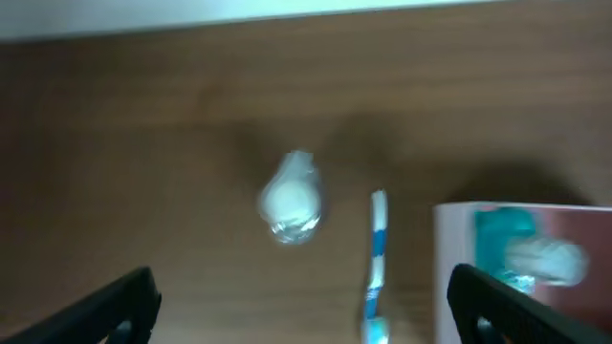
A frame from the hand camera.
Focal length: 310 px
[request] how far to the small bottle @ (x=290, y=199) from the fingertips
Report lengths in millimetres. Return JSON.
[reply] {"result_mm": 185}
